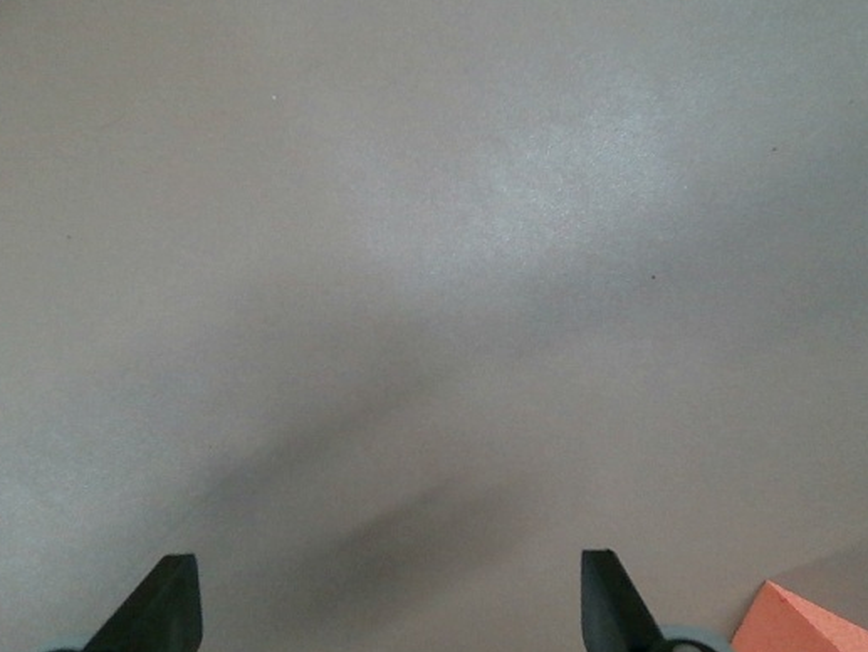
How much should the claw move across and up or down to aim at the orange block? 15.6 centimetres to the right, 7.7 centimetres down
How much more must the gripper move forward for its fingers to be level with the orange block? ~8.9 centimetres
